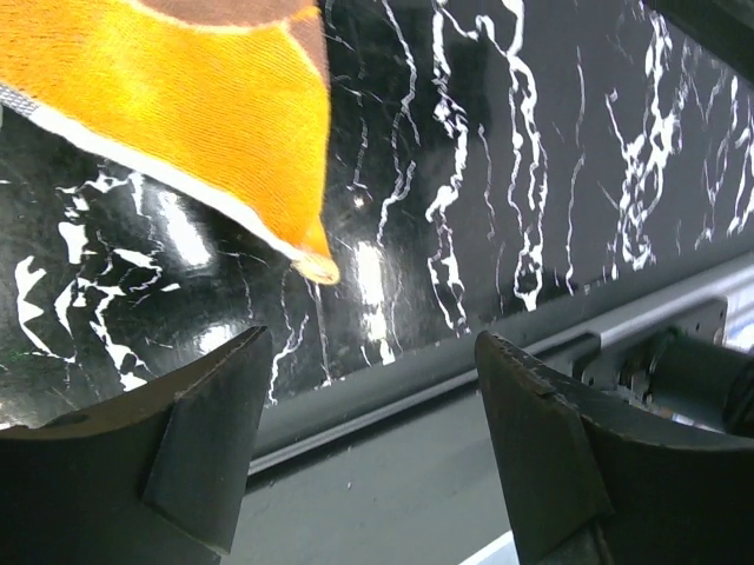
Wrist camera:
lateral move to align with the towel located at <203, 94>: 5.8 centimeters to the left
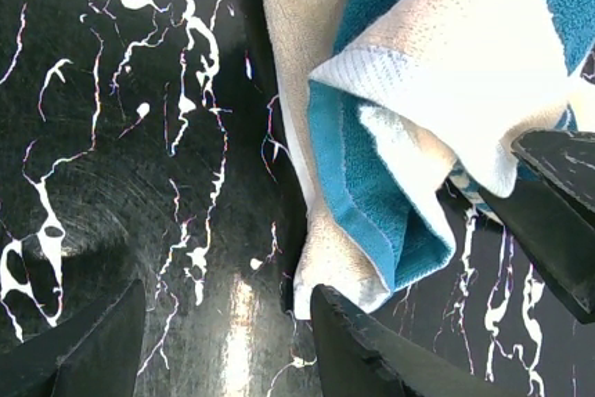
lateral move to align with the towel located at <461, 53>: 8.2 centimeters to the right
